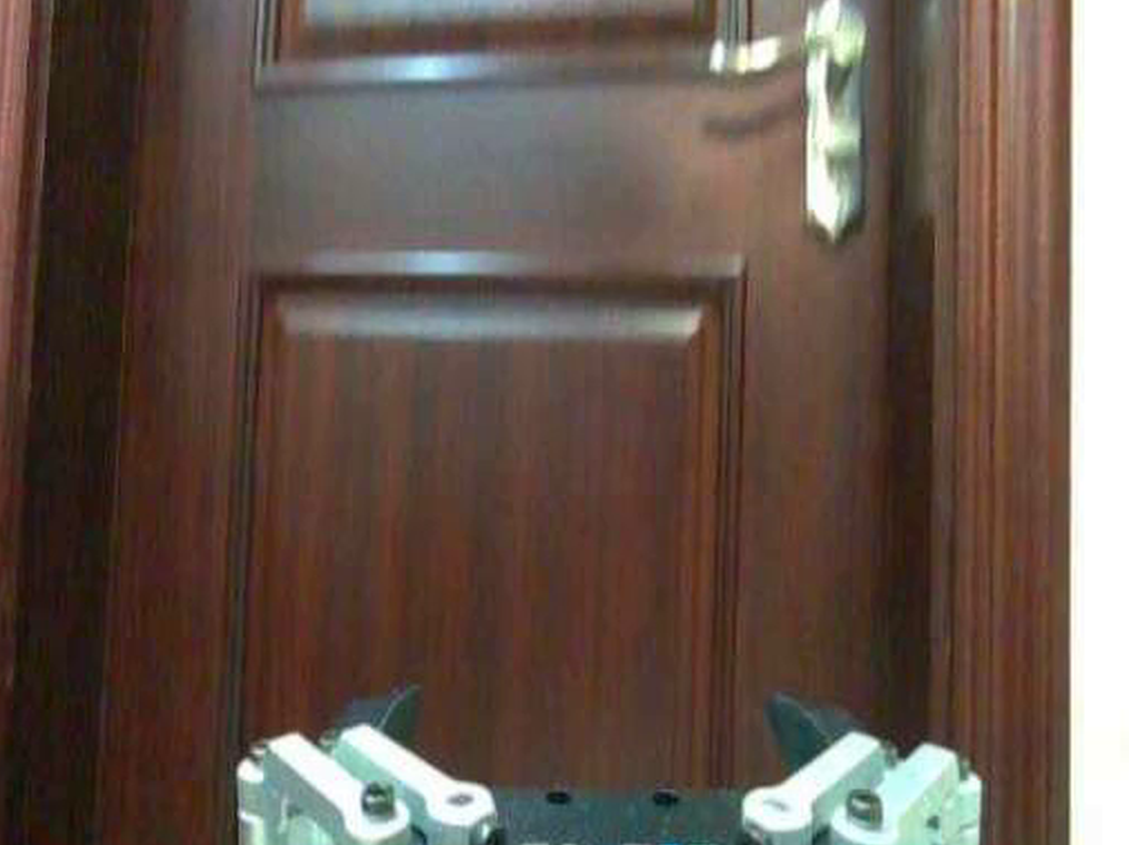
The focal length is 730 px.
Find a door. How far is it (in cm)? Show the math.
Position in the image: (505, 484)
Edge pixels: (119, 457), (882, 457)
Apparent span = 882 - 119 = 763 px
Physical span ~ 65.9 cm
Depth = focal length * physical span / apparent span = 730 * 65.9 / 763 = 63.0 cm
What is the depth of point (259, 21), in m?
0.667
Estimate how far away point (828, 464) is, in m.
0.576
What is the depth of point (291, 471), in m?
0.638
